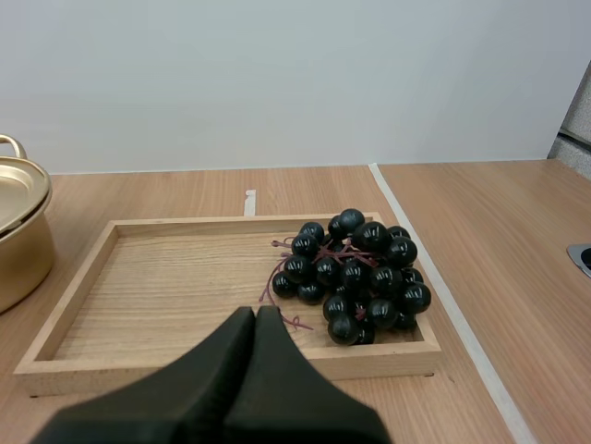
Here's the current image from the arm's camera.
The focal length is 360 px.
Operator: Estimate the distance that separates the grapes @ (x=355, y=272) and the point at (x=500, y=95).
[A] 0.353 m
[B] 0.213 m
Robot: A
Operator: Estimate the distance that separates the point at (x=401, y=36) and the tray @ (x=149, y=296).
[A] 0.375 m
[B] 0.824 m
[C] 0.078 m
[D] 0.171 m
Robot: A
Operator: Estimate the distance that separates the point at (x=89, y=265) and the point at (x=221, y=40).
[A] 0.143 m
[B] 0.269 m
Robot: B
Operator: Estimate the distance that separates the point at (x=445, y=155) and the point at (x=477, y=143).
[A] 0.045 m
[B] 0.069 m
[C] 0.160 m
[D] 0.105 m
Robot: A
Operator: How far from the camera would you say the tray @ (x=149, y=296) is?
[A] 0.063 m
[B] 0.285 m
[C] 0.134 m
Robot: B
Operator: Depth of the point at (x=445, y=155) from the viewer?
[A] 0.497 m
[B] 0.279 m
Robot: A
